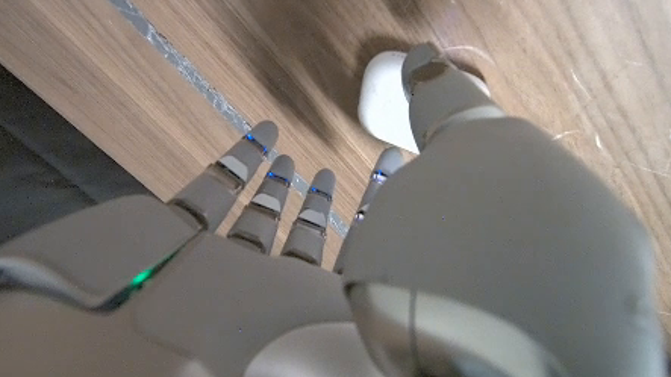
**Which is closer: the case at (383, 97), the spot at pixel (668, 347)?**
The case at (383, 97) is nearer.

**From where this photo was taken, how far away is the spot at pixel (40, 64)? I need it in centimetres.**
About 32.3 cm.

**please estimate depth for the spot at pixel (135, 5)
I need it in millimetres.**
It's roughly 212 mm from the lens.

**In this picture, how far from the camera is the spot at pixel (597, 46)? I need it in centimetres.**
Roughly 12.9 cm.

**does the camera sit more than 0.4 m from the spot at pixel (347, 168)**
nope

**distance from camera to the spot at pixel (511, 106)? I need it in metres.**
Depth: 0.158 m.

